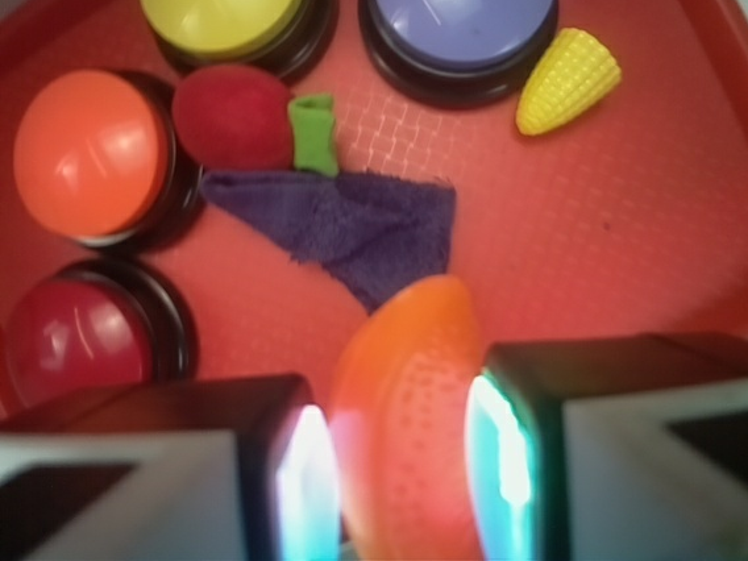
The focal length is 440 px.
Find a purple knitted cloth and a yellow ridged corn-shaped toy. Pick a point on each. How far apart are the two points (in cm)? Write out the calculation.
Purple knitted cloth: pixel (373, 228), depth ≈ 16.8 cm
Yellow ridged corn-shaped toy: pixel (577, 70), depth ≈ 16.7 cm
Gap across the image ≈ 10.1 cm
Depth gap = 16.8 − 16.7 = 0.1 cm
Distance = √(gap across the image² + depth gap²) = √(10.1² + 0.1²) = 10.1 cm
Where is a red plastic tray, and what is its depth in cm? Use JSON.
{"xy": [665, 212], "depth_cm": 19.5}
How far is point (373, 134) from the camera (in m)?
0.196
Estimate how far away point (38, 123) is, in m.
0.167
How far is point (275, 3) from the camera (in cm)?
16.6
